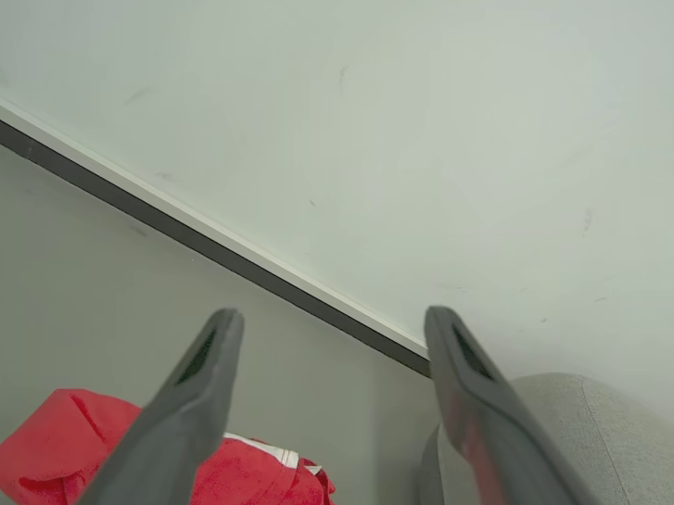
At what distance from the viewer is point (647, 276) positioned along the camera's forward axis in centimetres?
77.2

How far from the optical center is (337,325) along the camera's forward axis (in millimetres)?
865

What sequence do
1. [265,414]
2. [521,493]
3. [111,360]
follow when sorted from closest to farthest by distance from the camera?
1. [521,493]
2. [111,360]
3. [265,414]

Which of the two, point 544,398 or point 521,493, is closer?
point 521,493

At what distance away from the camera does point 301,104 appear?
0.62 metres

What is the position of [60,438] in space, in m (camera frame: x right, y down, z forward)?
(-0.194, 0.131, 0.300)

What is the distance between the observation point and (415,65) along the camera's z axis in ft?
1.93

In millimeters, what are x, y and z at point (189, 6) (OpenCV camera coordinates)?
(-177, -295, 555)

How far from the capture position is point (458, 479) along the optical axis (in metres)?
0.60

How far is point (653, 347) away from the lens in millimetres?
874

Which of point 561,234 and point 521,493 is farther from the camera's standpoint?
point 561,234

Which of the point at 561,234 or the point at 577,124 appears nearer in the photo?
the point at 577,124

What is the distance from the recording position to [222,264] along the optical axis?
2.574 ft

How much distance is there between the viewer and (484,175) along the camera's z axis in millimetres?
675

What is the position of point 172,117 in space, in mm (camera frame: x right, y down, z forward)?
(-228, -188, 635)

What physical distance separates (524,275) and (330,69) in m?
0.47

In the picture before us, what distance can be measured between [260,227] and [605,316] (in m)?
0.64

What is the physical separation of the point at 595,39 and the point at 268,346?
2.022ft

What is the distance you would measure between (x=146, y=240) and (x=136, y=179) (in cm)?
9.7

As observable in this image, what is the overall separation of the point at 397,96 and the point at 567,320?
1.740ft

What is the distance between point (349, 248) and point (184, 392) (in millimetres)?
684

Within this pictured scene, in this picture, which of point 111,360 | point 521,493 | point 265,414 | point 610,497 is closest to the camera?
point 521,493

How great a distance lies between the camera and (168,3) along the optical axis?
0.55 metres
